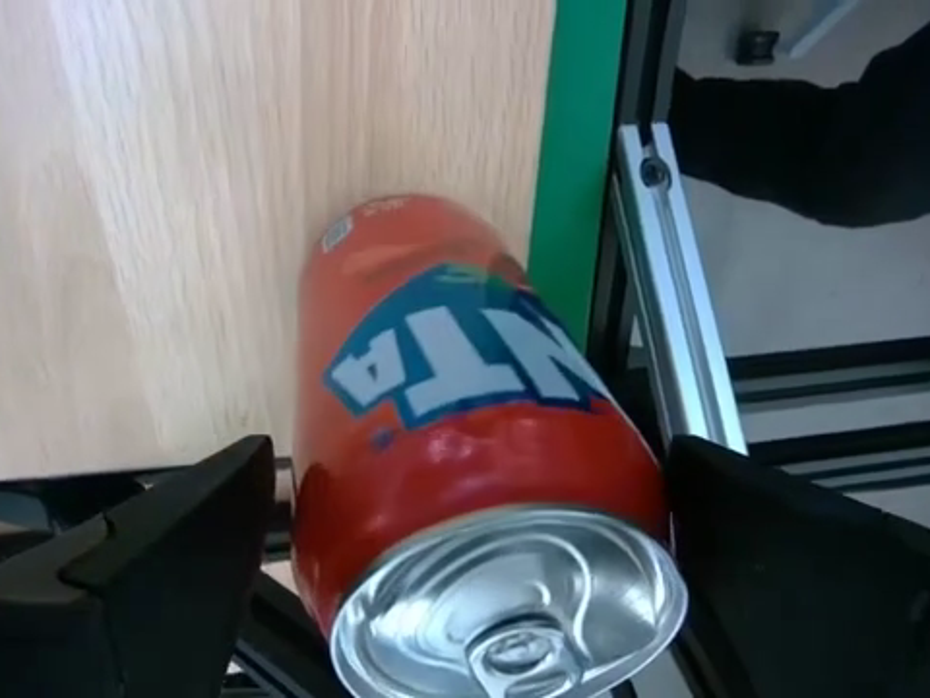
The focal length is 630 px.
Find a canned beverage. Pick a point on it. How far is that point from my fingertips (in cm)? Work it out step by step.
Where the fingertips would meet: pixel (472, 465), depth ≈ 11.0 cm
Canned beverage: pixel (493, 588), depth ≈ 9.0 cm
Ahead = object depth - fingertip depth = 9.0 - 11.0 = -2.0 cm
Right of the fingertips ≈ 0.1 cm
Down from the fingertips ≈ 1.4 cm
Distance = √(ahead² + right² + down²) = √((-2.0)² + 0.1² + 1.4²) = 2.4 cm
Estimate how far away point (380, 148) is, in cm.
16.1
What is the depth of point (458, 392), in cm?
9.6
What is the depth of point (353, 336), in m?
0.119
